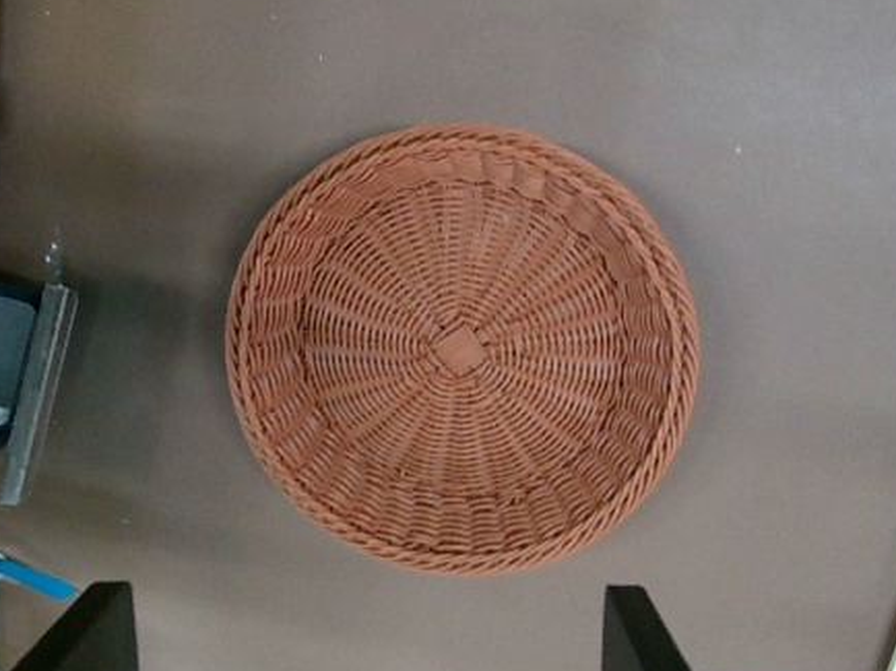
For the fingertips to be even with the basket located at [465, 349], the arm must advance 37.4 centimeters.
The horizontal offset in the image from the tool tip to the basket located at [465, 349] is 3.5 centimeters right.
